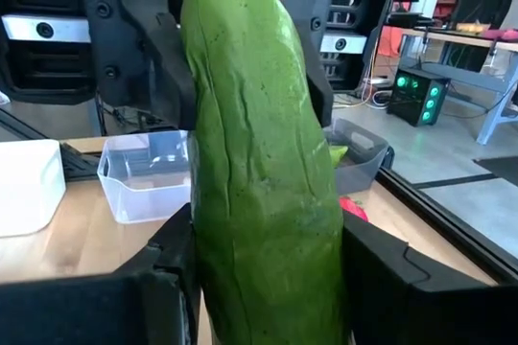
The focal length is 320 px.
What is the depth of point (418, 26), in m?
3.241
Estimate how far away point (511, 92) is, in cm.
254.7
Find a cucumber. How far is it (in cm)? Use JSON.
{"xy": [266, 211], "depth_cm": 8.0}
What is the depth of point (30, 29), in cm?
13.4
